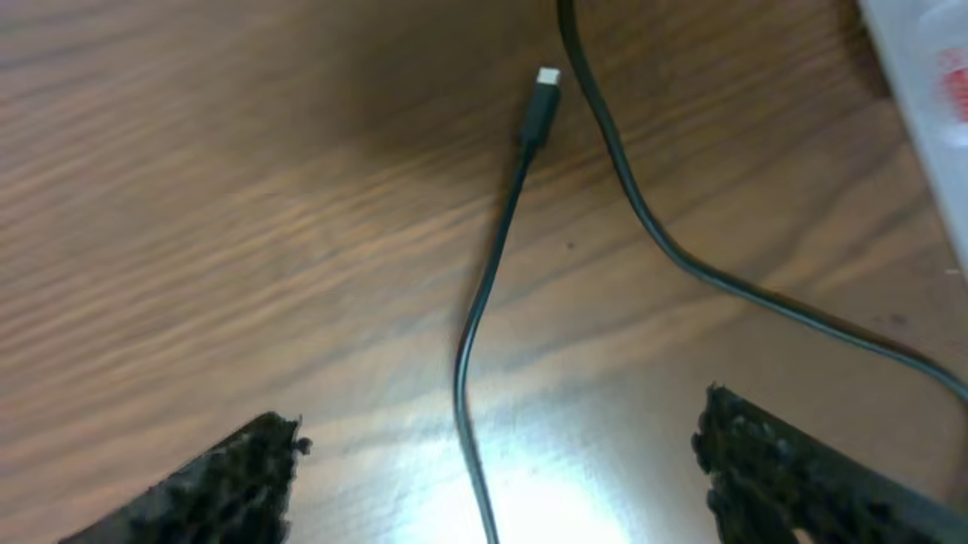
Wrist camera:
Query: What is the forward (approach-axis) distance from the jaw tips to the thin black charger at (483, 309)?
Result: 11.1 cm.
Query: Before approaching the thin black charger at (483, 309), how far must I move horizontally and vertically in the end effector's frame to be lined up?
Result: Right by 0.1 cm, down by 3.0 cm.
